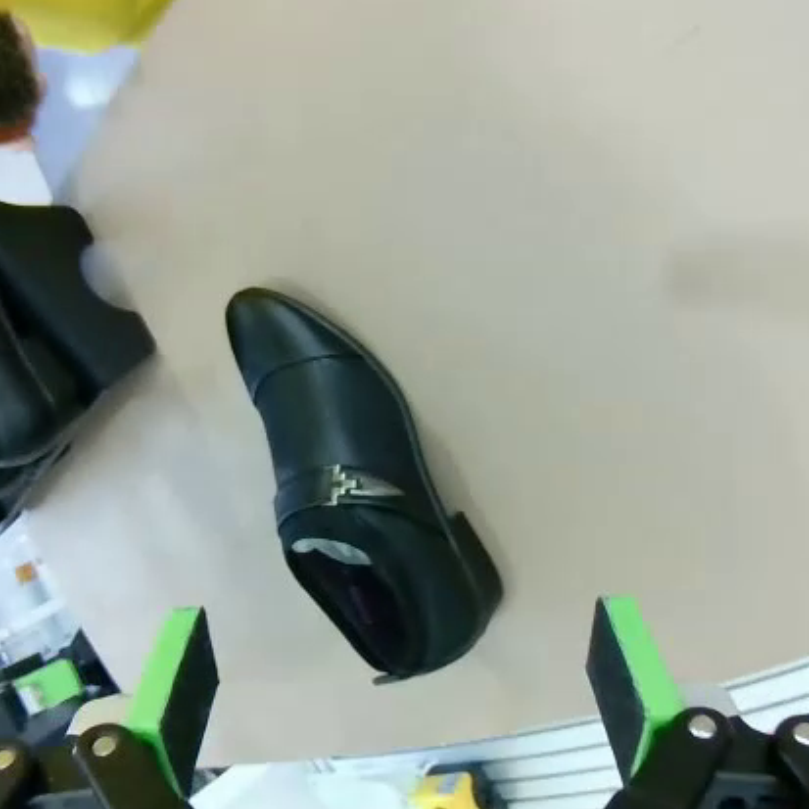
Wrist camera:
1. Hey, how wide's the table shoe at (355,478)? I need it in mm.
I'd put it at 99 mm.
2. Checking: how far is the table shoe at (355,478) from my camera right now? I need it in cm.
It's about 40.2 cm away.
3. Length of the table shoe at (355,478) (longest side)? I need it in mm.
It measures roughly 273 mm.
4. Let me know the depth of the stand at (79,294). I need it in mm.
545 mm.
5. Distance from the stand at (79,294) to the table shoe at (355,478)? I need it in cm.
Estimated: 30.9 cm.
